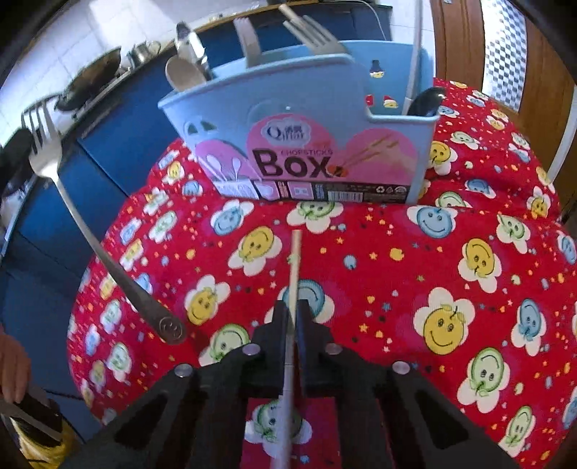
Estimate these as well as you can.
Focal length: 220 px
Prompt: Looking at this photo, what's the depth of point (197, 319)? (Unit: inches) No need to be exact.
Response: About 6 in from the camera.

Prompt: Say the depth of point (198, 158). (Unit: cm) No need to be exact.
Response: I'd estimate 16 cm.

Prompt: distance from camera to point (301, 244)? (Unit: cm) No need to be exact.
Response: Looks like 15 cm.

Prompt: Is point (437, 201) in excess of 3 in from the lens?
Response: Yep.

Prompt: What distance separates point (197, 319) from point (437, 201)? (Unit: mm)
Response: About 216 mm, straight-line.

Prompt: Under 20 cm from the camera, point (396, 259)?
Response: Yep.

